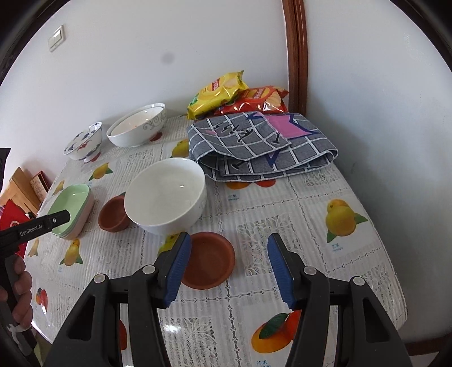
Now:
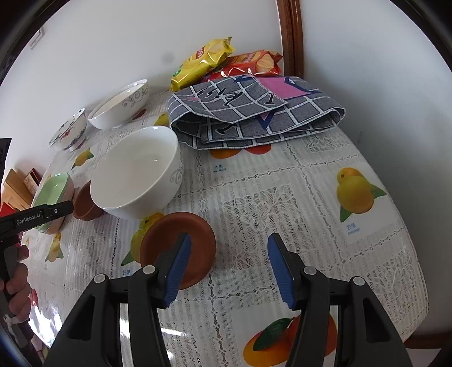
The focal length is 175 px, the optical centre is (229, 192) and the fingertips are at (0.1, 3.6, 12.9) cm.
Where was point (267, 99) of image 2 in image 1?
[274, 138]
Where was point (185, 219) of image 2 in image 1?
[209, 238]
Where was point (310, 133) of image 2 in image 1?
[308, 170]
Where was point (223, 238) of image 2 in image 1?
[237, 252]
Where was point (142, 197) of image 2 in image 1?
[177, 220]
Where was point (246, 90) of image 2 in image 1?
[256, 128]
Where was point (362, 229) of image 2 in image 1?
[344, 248]
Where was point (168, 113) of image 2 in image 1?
[190, 145]
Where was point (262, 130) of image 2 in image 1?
[269, 167]
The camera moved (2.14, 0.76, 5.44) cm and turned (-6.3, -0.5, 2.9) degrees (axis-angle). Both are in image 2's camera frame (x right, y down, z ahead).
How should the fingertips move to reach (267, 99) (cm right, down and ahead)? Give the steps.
Same point in image 1: (274, 138)
Lens distortion: too large to triangulate
Depth by eye: about 24.6 cm
Right of the camera: about 6.0 cm
Down from the camera: about -14.9 cm
Offset = (right, down, depth) - fingertips = (6.0, -14.9, 24.6) - (0.1, 3.6, 12.9) = (5.9, -18.5, 11.7) cm
Would the fingertips close on that exact spot? no
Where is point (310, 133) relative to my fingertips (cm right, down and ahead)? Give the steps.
Same point in image 1: (308, 170)
Lens distortion: too large to triangulate
Depth by eye: about 21.5 cm
Right of the camera: about 11.3 cm
Down from the camera: about -8.3 cm
Offset = (right, down, depth) - fingertips = (11.3, -8.3, 21.5) - (0.1, 3.6, 12.9) = (11.2, -11.9, 8.6) cm
Would the fingertips close on that exact spot? no
